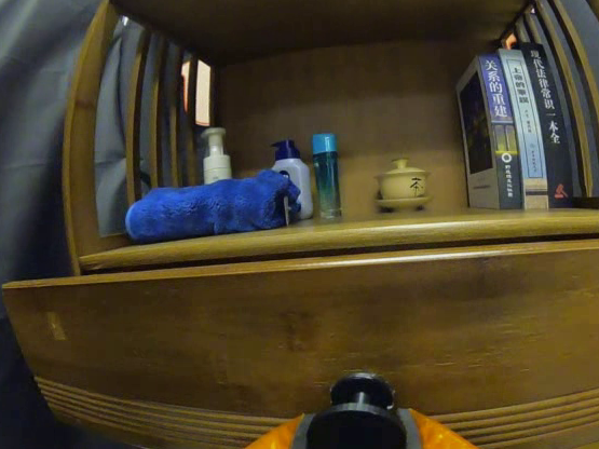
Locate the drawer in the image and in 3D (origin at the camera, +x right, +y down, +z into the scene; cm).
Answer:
(261, 339), at (-2.0, 6.4, 16.4)

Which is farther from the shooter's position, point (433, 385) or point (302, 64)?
point (302, 64)

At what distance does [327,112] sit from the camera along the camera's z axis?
59.8 cm

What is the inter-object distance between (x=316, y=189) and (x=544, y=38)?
17.80 inches

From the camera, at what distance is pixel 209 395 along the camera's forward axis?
0.574ft

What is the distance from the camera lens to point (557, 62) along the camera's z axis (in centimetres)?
31.6

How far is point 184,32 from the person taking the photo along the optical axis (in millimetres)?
449

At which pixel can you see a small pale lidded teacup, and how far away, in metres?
(403, 185), 0.501 metres

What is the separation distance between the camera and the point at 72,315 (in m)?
0.200

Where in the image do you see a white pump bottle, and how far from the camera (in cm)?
[215, 159], 56.7 cm

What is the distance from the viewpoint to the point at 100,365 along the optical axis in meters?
0.197

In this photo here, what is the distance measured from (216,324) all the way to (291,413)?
7.0 centimetres

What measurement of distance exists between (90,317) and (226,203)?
19.4cm

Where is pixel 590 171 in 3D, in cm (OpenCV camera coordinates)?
(33.2, -8.8, 29.6)

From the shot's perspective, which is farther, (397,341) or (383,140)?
(383,140)

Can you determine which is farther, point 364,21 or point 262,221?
point 364,21

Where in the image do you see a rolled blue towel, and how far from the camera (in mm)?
(208,207), 349 mm

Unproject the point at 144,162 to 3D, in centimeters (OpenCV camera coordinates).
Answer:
(-21.4, -10.2, 43.6)

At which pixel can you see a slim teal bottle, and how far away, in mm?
(326,175), 541 mm

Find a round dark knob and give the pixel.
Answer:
[358,425]

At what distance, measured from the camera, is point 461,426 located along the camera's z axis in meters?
0.136

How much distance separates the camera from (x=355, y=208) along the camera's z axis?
0.592 metres

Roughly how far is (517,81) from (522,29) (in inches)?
5.91
